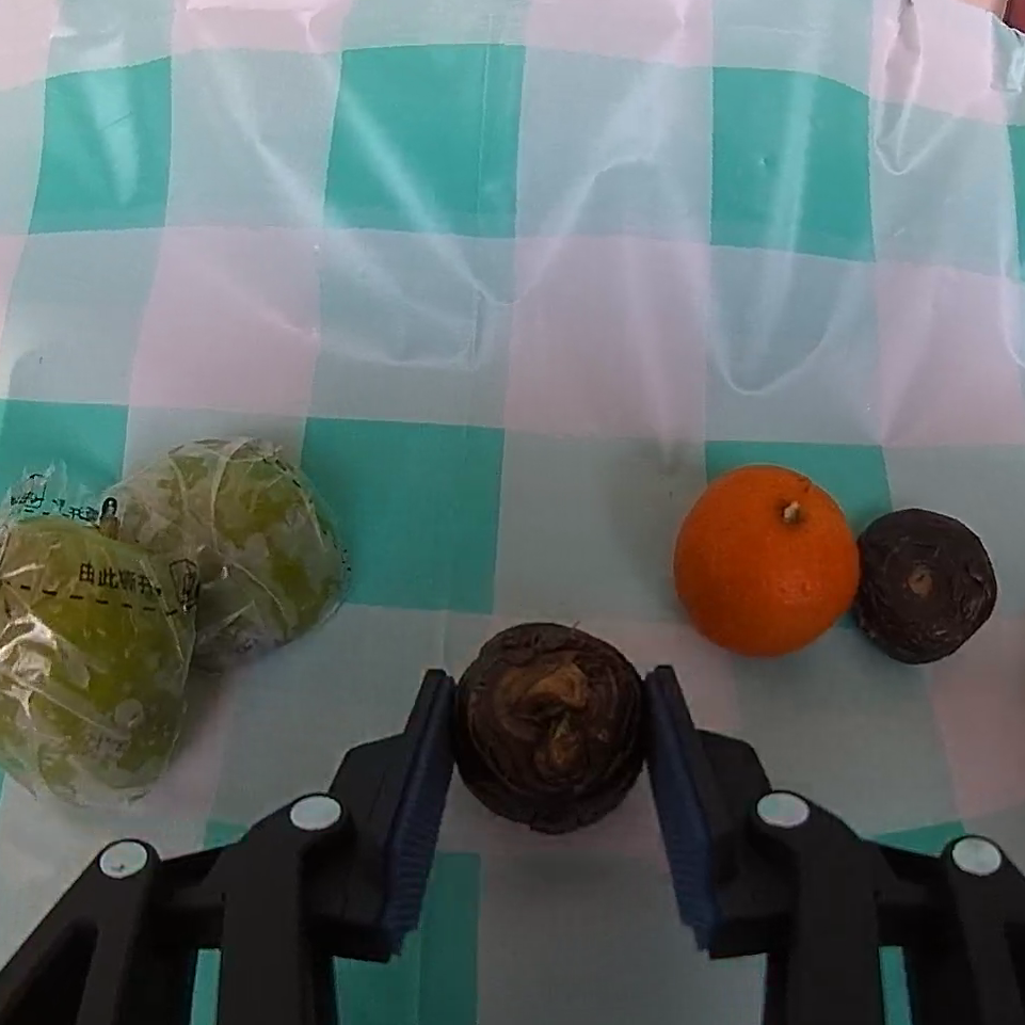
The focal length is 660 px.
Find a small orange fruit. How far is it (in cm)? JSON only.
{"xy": [766, 555], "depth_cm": 13.4}
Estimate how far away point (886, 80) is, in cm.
15.1
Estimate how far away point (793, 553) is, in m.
0.134
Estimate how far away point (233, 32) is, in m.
0.133
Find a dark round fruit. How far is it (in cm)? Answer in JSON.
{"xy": [546, 742], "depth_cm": 10.2}
